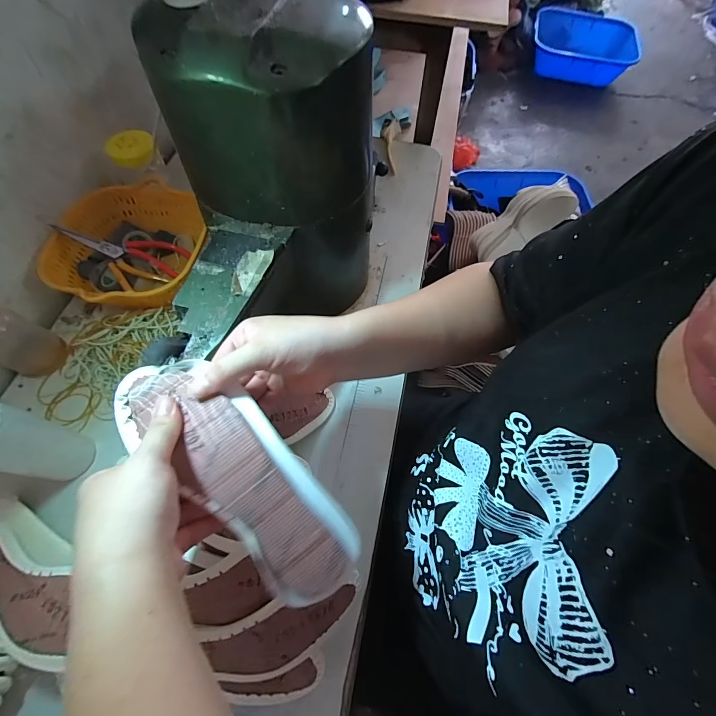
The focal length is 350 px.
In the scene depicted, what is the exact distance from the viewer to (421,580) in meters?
0.33

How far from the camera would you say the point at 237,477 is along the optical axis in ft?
0.82

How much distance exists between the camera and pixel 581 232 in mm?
256

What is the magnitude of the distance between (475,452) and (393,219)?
0.48 metres

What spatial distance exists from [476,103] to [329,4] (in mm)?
2038

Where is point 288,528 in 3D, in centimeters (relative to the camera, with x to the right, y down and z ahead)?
(-5.2, 12.7, 26.0)

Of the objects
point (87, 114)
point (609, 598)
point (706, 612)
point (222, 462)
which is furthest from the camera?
point (87, 114)

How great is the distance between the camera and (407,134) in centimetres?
112.4

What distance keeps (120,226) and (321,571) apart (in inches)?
23.42

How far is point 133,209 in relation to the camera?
55.3 centimetres

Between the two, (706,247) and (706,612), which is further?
(706,247)

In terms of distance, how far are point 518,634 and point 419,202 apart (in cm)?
63.4

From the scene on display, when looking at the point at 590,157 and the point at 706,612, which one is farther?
the point at 590,157

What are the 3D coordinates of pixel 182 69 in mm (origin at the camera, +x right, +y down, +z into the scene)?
(-131, -215, 259)

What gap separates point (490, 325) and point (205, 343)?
0.27 m

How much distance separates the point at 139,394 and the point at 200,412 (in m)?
0.05

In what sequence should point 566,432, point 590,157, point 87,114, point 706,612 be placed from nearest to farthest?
point 706,612 < point 566,432 < point 87,114 < point 590,157

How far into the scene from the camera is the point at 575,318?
22.5cm

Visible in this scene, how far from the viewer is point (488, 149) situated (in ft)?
5.73

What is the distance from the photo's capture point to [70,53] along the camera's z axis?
0.48 m

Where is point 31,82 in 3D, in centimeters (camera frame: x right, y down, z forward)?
(-41.3, -35.0, 44.0)

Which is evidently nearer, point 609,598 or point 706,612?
point 706,612

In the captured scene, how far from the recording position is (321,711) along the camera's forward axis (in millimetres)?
326
